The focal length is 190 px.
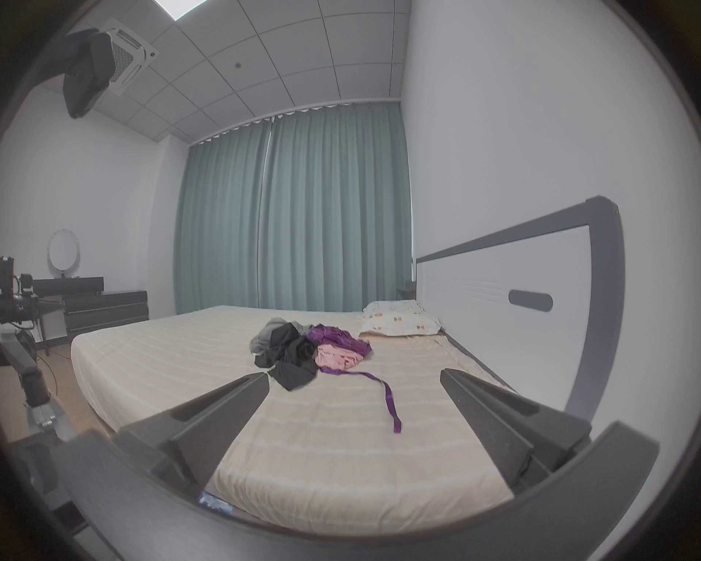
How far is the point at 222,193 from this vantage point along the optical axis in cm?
206.5

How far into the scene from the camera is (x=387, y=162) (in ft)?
6.048

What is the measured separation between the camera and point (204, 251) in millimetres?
2118

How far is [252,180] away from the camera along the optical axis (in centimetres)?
201.1

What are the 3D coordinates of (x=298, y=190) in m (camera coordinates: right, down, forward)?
(-0.584, -1.017, 1.960)

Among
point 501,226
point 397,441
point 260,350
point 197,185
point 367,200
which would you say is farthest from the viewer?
point 197,185

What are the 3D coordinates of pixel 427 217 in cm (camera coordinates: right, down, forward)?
(56.5, -46.0, 128.2)

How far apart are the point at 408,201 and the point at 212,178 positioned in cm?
263.4

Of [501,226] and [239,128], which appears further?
[239,128]

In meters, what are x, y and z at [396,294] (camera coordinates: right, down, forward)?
(0.487, 0.139, 1.954)

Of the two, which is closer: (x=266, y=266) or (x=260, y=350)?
(x=260, y=350)

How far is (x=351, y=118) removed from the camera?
185.8 centimetres

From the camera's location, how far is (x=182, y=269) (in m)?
2.176

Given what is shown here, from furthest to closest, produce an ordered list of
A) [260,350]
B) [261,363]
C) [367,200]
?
[367,200] > [260,350] > [261,363]

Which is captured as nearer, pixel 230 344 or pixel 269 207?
pixel 230 344

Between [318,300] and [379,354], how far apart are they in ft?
4.361

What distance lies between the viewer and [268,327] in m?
0.803

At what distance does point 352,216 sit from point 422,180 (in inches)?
31.78

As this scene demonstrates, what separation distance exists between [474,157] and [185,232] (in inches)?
129.47

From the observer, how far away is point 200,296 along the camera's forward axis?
2156 millimetres

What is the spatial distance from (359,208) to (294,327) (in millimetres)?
1508

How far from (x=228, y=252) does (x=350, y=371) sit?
2218 mm

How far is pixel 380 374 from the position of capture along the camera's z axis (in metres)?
0.580
